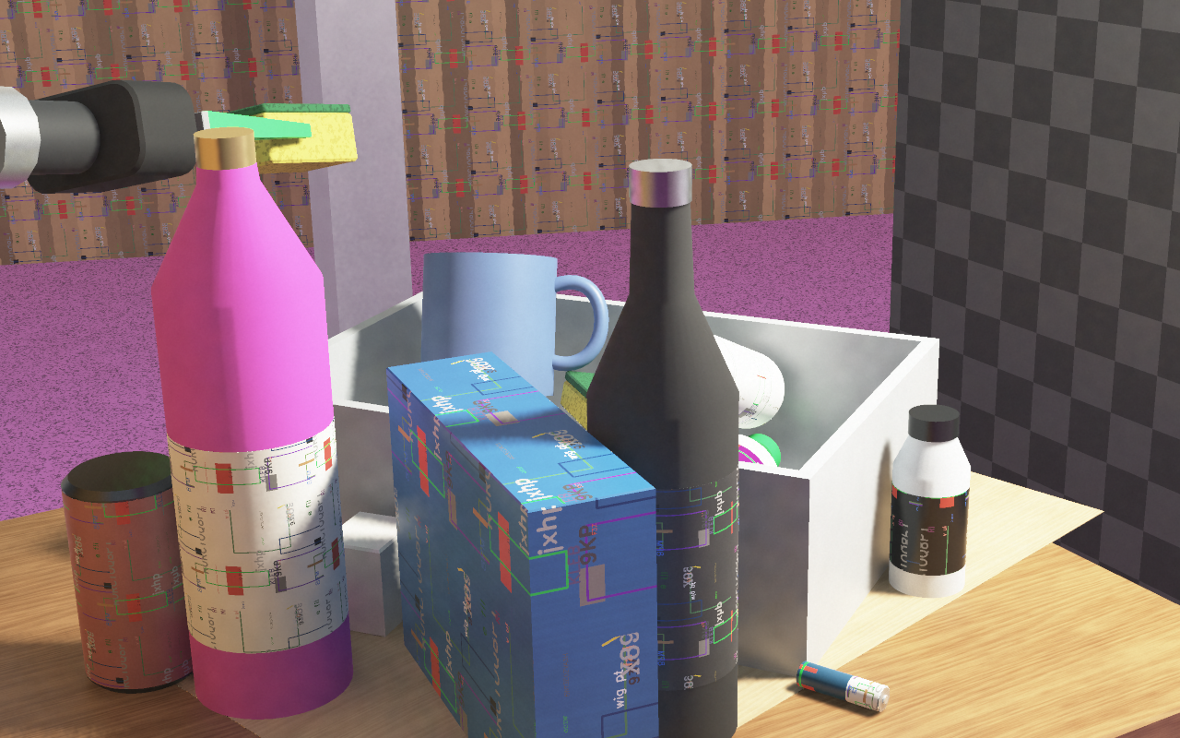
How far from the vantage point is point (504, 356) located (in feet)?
3.71

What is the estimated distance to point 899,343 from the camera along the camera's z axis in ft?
3.74

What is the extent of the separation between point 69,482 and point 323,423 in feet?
0.49

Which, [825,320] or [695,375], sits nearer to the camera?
[695,375]

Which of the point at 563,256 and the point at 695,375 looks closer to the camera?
the point at 695,375

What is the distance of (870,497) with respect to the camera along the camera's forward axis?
3.381ft

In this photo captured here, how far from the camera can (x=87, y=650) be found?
0.96m

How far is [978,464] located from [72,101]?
82.9 cm

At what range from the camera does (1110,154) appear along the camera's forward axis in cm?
129.8

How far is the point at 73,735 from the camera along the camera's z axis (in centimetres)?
91.7

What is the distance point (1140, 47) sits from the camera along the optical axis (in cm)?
125.3

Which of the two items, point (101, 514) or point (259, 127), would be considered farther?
point (259, 127)

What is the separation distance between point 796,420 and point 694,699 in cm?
35.7

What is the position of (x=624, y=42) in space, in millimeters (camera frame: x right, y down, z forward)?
(86, -815, 4299)

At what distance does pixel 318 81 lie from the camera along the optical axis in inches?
133.02

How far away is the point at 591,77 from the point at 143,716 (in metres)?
3.51

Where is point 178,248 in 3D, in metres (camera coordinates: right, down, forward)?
(-0.208, -0.061, 0.867)
